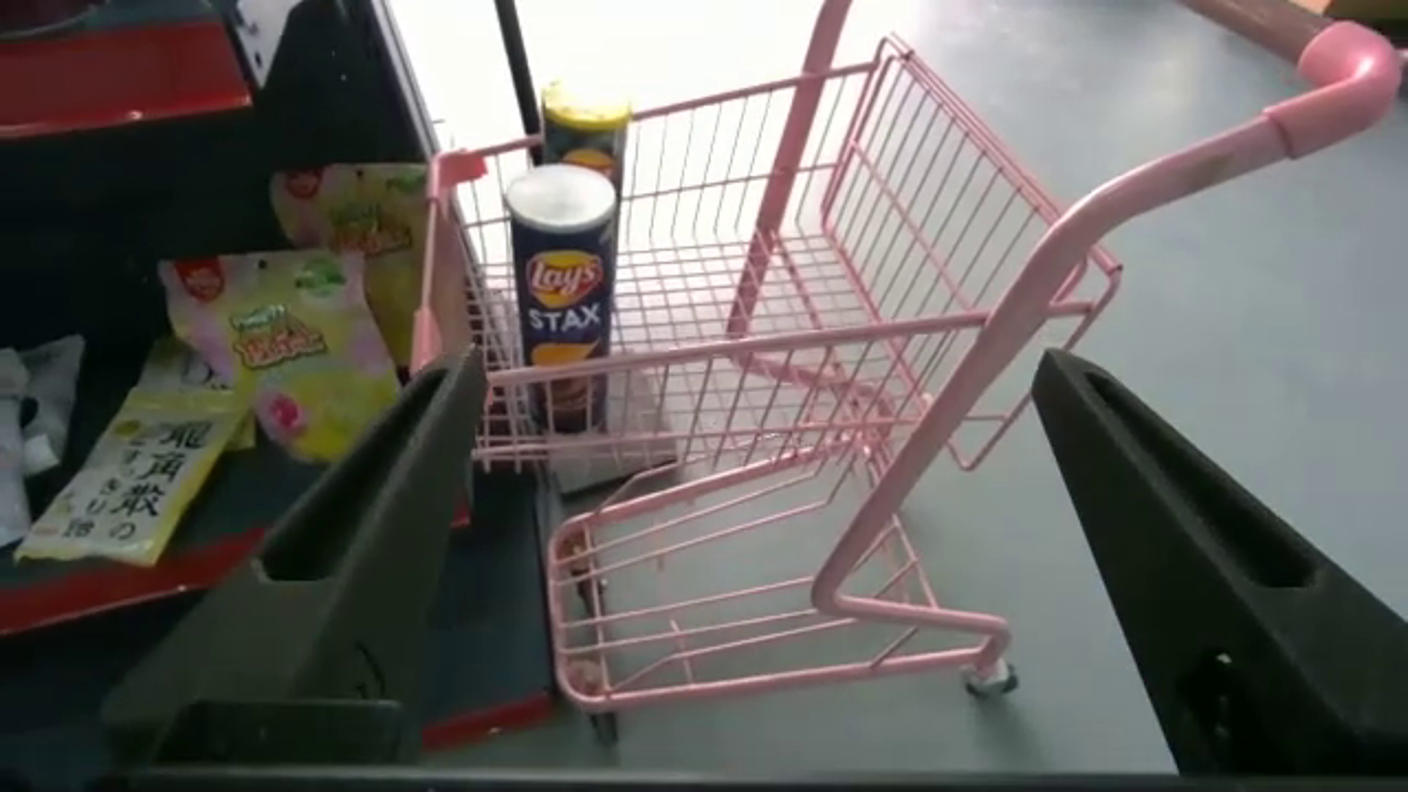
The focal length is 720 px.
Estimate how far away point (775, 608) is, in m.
1.140
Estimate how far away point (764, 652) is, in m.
1.090
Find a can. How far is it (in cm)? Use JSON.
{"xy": [584, 117], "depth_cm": 53.3}
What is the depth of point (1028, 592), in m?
1.163
